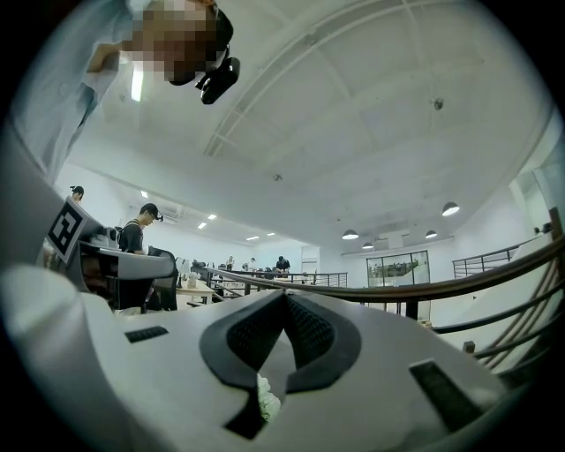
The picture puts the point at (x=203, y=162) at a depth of 2.67 metres.
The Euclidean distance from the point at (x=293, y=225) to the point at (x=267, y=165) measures 2.10 metres.
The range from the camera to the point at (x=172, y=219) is 5.58 metres.
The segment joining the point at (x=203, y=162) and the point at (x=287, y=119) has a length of 2.07 metres.
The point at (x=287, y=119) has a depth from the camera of 2.14 metres.
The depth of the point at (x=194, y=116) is 1.87 metres.
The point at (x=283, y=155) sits 3.00 metres from the camera.
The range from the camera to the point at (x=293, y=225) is 4.46 metres.
